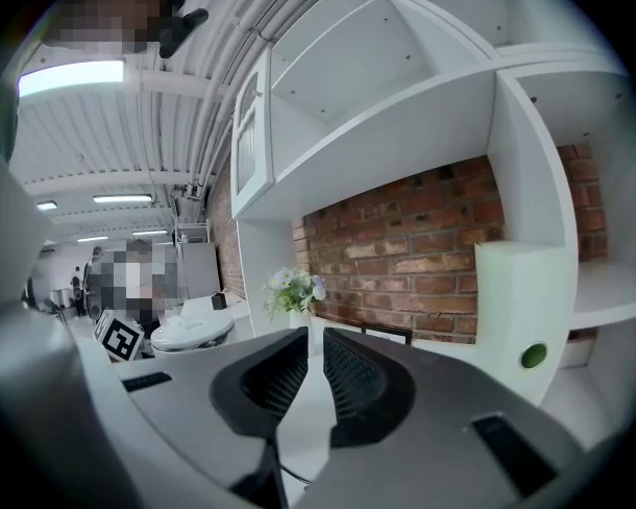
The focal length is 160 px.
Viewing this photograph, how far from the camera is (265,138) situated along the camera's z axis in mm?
315

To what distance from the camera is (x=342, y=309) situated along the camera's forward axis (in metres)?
0.634

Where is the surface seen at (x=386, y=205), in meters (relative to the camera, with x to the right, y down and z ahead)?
(0.216, -0.153, 0.464)

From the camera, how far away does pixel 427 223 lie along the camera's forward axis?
0.384m

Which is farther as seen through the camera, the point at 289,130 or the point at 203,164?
the point at 203,164

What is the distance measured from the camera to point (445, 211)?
34.5 cm

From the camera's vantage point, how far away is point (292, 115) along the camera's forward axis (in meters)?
0.377

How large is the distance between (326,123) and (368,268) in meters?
0.557

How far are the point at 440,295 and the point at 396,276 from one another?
0.141 metres

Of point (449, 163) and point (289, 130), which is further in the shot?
point (289, 130)

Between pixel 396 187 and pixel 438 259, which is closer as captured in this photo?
pixel 438 259

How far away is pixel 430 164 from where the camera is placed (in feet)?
0.930

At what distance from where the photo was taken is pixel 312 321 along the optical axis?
64.5 centimetres

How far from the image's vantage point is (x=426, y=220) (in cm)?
38.4

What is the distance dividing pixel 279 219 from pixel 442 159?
1.946 feet

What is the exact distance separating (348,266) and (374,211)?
0.224m

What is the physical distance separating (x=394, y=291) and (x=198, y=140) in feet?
7.529

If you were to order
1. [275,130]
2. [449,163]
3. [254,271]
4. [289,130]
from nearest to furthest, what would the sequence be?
[449,163], [275,130], [289,130], [254,271]

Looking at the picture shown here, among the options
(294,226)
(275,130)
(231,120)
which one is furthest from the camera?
(231,120)

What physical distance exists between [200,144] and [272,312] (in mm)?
2207

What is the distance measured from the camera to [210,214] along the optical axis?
2.840m

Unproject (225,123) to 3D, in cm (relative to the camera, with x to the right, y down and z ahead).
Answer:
(-98.4, -140.3, 124.6)

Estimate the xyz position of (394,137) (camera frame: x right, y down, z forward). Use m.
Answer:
(0.121, -0.184, 0.200)
